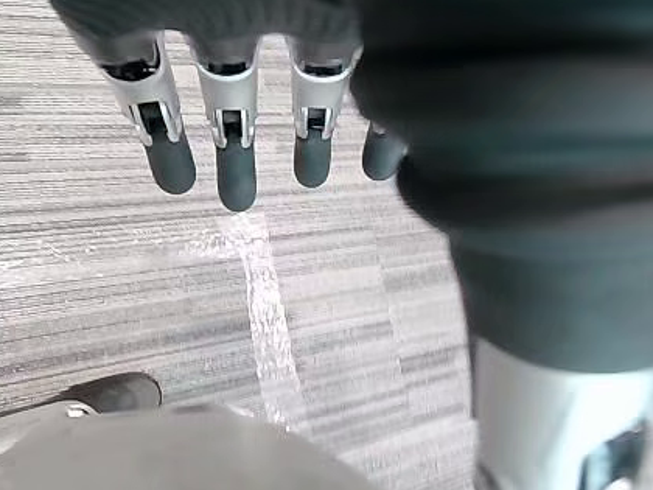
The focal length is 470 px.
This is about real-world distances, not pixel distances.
Question: How far does pixel <251, 433> sit from pixel <460, 400>?
Answer: Best guess: 64.4 centimeters.

Question: what is distance of pixel <487, 142> to the camera
Answer: Pixel <487, 142> sits about 5.3 centimeters away.

Question: Between pixel <52, 92> and pixel <151, 87>, which is further from where the shot was taken?
Answer: Pixel <52, 92> lies farther out.

Question: What distance is pixel <251, 433> from the camera at?
Answer: That's 12.3 centimeters.

Question: Does the camera see pixel <460, 400> from a shorter distance than pixel <11, 80>? (yes/no)
Answer: no

Question: Give the depth of pixel <614, 27> relative to the camera.
Answer: That's 4.6 centimeters.

Question: I want to know how far pixel <151, 87> is from pixel <11, 80>.
Answer: Somewhere around 48.2 centimeters.

